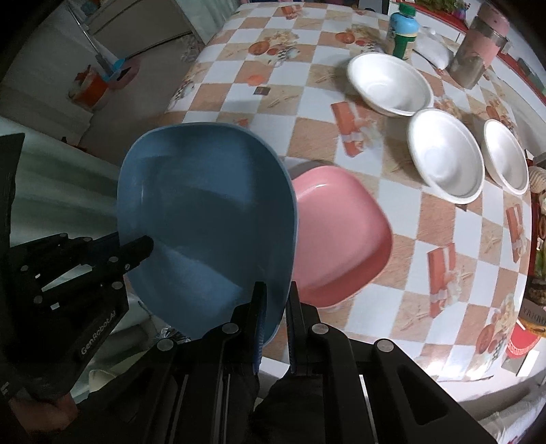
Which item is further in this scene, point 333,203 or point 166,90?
point 166,90

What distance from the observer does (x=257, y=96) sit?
0.901ft

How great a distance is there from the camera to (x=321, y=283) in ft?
0.78

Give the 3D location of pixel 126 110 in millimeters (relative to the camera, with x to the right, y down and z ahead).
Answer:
(-1135, -937, 1094)

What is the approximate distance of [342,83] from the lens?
252 millimetres

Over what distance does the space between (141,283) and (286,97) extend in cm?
30.0

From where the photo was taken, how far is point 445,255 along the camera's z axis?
0.21m

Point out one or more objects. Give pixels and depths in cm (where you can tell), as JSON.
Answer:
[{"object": "pink-lidded jar", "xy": [479, 57]}, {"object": "green-blue bottle", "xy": [403, 32]}, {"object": "checkered tablecloth", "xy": [307, 44]}, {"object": "pink plate", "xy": [337, 235], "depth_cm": 23.9}]

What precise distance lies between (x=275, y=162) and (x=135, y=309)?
3.458 feet

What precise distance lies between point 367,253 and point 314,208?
3.26 inches

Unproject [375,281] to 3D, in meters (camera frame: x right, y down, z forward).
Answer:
(0.120, 0.057, 0.225)

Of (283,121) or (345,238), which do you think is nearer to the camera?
(345,238)

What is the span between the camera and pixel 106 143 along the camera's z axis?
110.0 centimetres

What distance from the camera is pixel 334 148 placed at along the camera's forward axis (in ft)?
0.81

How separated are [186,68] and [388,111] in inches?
57.82

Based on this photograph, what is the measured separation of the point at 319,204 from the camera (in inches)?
9.63

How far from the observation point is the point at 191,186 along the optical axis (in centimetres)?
14.6

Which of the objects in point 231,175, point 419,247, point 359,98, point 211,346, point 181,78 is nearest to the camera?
point 211,346
